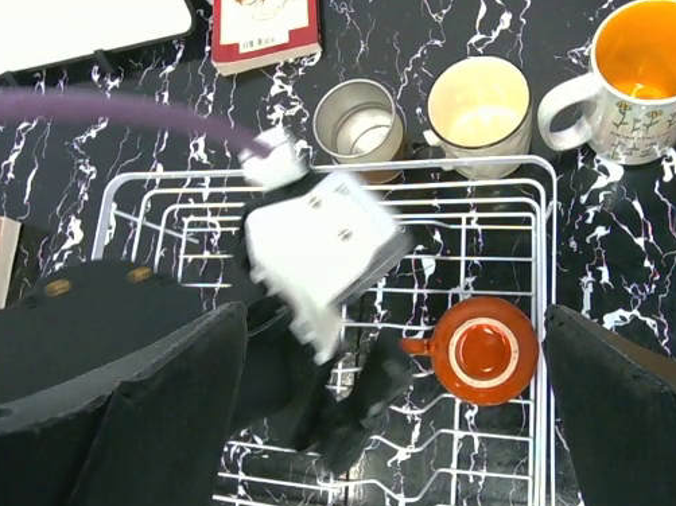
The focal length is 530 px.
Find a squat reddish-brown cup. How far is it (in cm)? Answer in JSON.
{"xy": [484, 349], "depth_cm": 38.2}
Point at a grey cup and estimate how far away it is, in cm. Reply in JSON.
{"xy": [360, 124], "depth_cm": 52.8}
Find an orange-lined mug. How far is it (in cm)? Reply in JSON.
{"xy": [648, 63], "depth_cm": 44.1}
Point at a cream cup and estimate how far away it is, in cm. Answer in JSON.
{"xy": [481, 109], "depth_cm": 51.6}
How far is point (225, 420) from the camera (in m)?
0.132
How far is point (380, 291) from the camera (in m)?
0.513
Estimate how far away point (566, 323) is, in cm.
13.0
